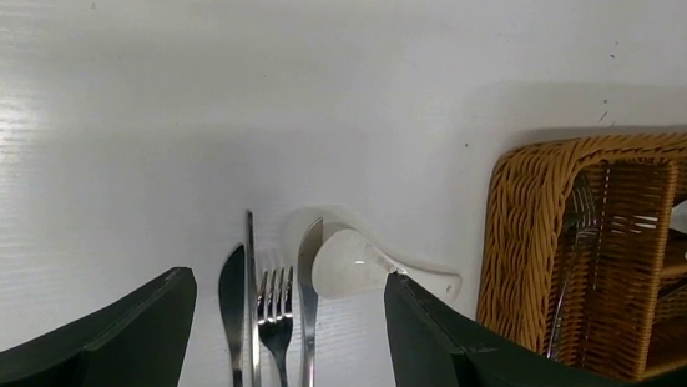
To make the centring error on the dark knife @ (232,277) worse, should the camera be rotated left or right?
right

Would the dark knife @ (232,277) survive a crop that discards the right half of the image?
yes

